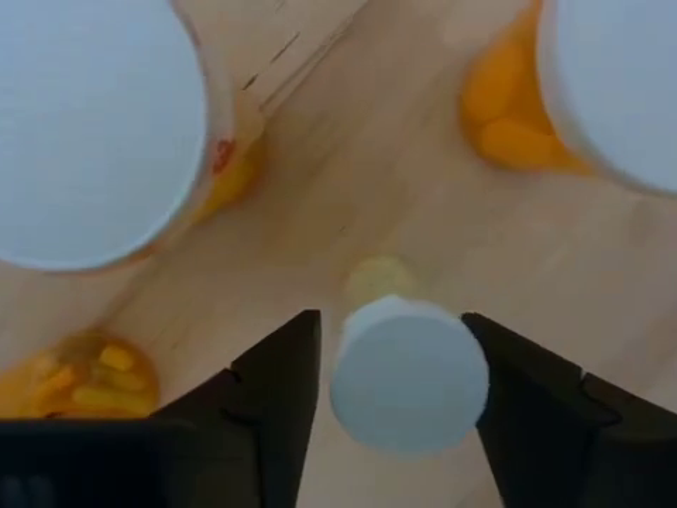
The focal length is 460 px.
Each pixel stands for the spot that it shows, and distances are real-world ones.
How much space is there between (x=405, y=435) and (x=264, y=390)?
0.022 meters

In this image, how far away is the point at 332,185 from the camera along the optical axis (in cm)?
12.5

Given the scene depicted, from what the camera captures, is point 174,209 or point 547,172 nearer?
point 174,209

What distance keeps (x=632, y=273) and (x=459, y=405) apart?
0.094 m

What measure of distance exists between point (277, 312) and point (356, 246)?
0.030 meters

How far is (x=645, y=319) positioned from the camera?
13.2 cm

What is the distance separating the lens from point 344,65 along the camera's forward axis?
120 millimetres

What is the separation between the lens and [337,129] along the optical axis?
0.403ft

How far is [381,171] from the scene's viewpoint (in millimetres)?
125

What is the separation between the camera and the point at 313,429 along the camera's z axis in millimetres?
138

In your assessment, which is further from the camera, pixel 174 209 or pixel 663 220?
pixel 663 220

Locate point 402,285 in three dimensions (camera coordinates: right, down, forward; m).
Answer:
(0.017, 0.008, 0.120)

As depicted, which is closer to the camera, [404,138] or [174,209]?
[174,209]

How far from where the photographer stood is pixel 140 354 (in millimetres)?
134

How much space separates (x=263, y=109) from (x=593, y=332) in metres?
0.114

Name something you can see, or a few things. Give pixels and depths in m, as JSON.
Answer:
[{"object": "narrow bottle", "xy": [409, 374], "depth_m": 0.066}]

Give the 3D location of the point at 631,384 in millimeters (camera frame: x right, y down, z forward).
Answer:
(90, 40, 136)

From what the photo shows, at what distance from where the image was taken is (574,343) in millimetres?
133
